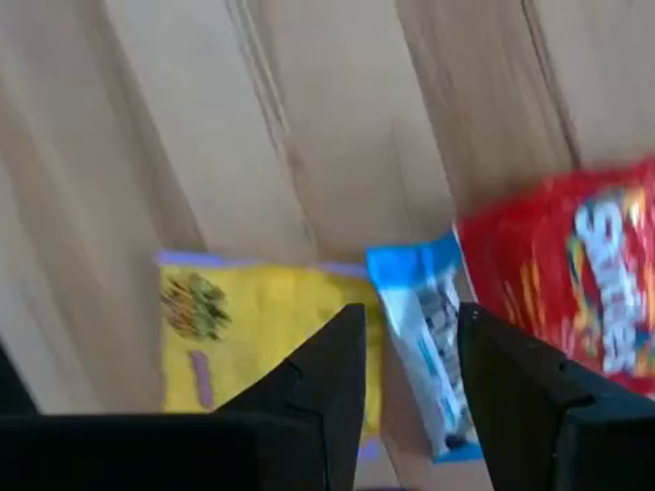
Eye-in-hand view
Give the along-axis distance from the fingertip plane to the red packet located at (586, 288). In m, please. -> 0.028 m or so.
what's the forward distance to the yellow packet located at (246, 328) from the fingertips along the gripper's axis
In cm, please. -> 3.5 cm or so.
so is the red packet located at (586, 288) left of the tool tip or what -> No
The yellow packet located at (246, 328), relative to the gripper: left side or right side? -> Left.
